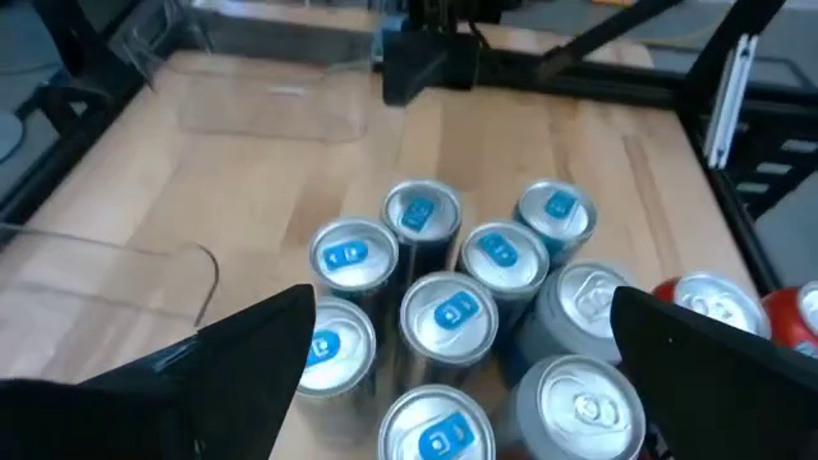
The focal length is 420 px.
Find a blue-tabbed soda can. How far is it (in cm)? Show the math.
Pixel: (422, 203)
Opposite edges: (397, 238), (460, 222)
Size in pixels = sqrt((460 - 397)**2 + (238 - 222)**2) = 65 px
Actual size ~ 4.1 cm
Distance = focal length * actual size / size in pixels = 420 * 4.1 / 65 = 26.5 cm
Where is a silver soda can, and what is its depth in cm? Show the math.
Pixel: (555, 210)
Opposite edges: (533, 184), (580, 246)
Size in pixels = sqrt((580 - 533)**2 + (246 - 184)**2) = 78 px
Actual size ~ 5.2 cm
Distance = focal length * actual size / size in pixels = 420 * 5.2 / 78 = 28.0 cm
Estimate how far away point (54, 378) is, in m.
0.309
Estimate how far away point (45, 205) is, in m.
0.402
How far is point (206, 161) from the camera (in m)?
0.453
